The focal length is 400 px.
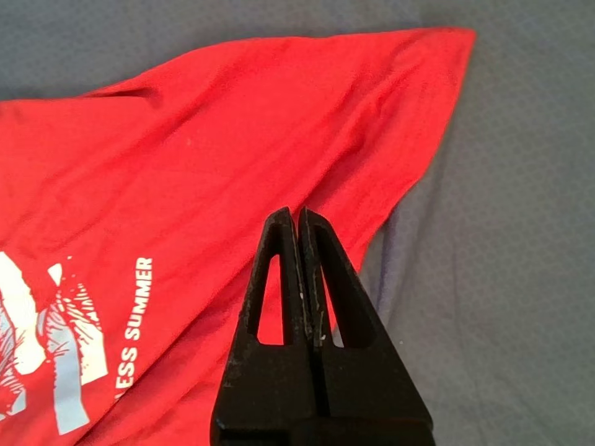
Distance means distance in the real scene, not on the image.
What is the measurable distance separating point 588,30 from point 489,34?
64 millimetres

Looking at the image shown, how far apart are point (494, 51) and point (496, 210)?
0.112m

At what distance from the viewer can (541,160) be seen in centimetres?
29.3

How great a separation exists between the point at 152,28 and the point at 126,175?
109 millimetres

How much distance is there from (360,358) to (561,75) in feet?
0.981

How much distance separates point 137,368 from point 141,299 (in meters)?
0.050

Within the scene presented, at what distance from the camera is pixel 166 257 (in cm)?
28.3

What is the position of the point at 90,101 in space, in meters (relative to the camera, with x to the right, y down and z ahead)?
(-0.150, -0.088, 0.276)

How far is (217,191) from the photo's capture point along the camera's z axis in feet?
0.935

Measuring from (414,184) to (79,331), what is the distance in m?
0.265

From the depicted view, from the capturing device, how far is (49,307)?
0.283m

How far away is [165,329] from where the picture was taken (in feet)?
0.917

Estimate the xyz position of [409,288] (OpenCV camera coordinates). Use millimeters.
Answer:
(79, 47, 294)

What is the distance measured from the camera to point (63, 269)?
28.2cm

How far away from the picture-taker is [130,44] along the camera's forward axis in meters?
0.284

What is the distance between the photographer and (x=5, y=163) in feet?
0.894

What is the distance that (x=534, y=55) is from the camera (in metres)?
0.291

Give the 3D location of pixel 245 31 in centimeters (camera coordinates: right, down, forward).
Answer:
(-3.8, -13.9, 28.6)
